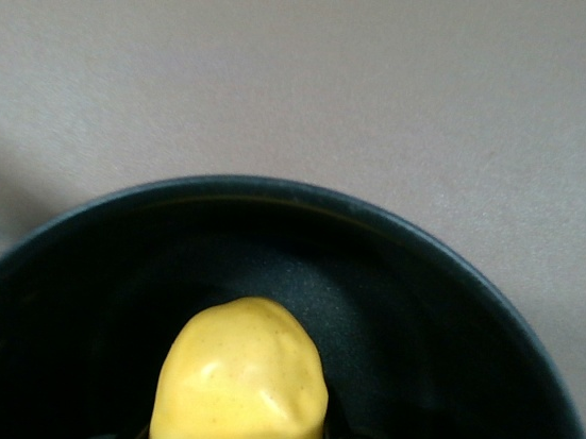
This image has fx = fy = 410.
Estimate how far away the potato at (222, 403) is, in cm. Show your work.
Real size ≈ 5.2 cm
Edge pixels: (154, 403), (327, 403)
Size in the image = 327 − 154 = 173 px
Depth = focal length × real size / size in the image = 410 × 5.2 / 173 = 12.3 cm
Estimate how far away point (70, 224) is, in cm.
9.5
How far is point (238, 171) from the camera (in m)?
0.175
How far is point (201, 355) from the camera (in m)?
0.122
